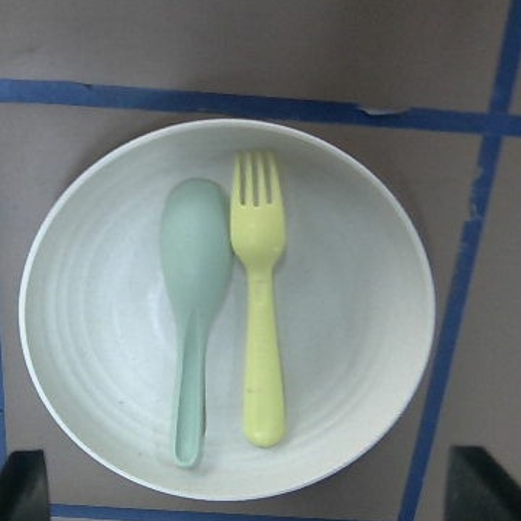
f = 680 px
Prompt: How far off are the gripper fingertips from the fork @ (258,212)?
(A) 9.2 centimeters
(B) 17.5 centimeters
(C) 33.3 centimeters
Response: B

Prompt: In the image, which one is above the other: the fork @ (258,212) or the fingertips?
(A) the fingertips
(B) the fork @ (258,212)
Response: B

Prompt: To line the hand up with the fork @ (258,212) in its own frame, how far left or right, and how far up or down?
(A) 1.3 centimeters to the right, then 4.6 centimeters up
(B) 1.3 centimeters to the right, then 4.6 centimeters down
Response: A

